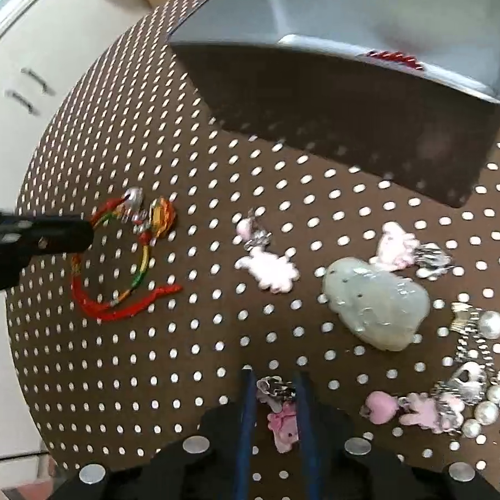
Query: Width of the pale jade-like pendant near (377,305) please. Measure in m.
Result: The pale jade-like pendant near (377,305): about 0.028 m.
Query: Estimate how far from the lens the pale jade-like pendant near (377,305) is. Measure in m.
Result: Its depth is about 0.122 m.
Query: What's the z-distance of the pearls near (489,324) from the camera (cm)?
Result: About 11.6 cm from the camera.
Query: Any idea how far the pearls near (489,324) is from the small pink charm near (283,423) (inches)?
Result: About 3.6 in, straight-line.
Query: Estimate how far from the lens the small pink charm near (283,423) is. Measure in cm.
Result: I'd say 12.7 cm.
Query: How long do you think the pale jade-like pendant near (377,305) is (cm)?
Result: Around 4.2 cm long.
